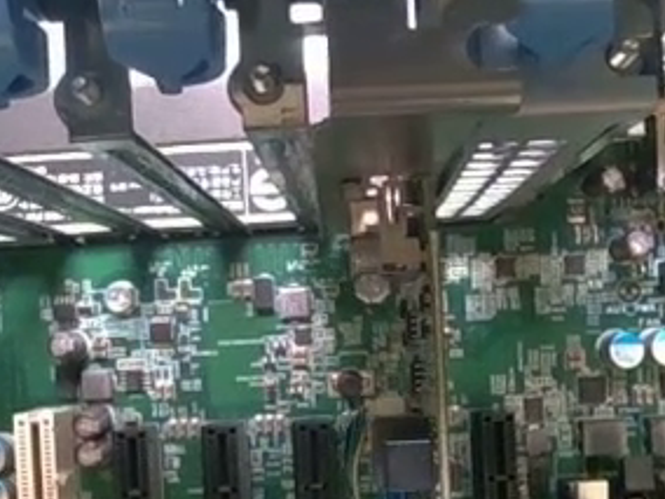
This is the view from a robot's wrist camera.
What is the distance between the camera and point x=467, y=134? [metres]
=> Its depth is about 0.118 m.
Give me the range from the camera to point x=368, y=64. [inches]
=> Looks like 4.2 in.
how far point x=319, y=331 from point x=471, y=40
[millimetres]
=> They're about 119 mm apart.
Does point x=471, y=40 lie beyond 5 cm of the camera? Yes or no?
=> yes
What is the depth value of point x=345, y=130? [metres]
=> That's 0.113 m.
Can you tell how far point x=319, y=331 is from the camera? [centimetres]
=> Point x=319, y=331 sits about 21.5 cm away.
